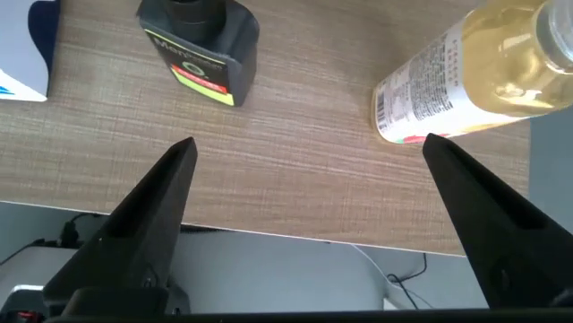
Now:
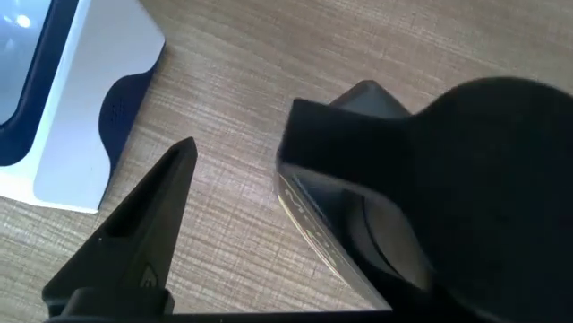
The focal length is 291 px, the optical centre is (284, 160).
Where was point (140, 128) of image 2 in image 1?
[61, 44]
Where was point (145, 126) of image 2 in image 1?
[65, 42]
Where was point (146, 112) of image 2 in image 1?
[63, 33]
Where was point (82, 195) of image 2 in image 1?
[33, 79]
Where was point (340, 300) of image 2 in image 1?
[222, 122]
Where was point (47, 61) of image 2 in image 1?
out of view
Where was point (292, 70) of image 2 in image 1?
out of view
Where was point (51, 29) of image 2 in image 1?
out of view
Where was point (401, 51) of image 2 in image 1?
out of view
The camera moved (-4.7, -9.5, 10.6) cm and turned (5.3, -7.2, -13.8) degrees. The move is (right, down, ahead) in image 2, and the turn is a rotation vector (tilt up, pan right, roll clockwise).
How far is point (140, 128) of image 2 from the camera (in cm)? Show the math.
In image 1: (61, 44)
Lens distortion: small
Corrected for the turn = (61, 44) rotated by (-5.3, 7.2, 13.8) degrees = (147, 41)
Parallax in y = 41 - 128 = -87 px
Pixels from centre = 41 - 160 = -119 px
Depth = (focal length * move down - pixels from centre * move ahead) / parallax = (291 * (-9.5) - (-119) * 10.6) / (-87) = (-2764.5 - (-1261.4)) / (-87) = -1503.1 / (-87) = 17.3 cm
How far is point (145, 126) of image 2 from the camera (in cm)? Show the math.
In image 1: (65, 42)
Lens distortion: small
Corrected for the turn = (65, 42) rotated by (-5.3, 7.2, 13.8) degrees = (151, 40)
Parallax in y = 40 - 126 = -86 px
Pixels from centre = 40 - 160 = -120 px
Depth = (focal length * move down - pixels from centre * move ahead) / parallax = (291 * (-9.5) - (-120) * 10.6) / (-86) = (-2764.5 - (-1272)) / (-86) = -1492.5 / (-86) = 17.4 cm
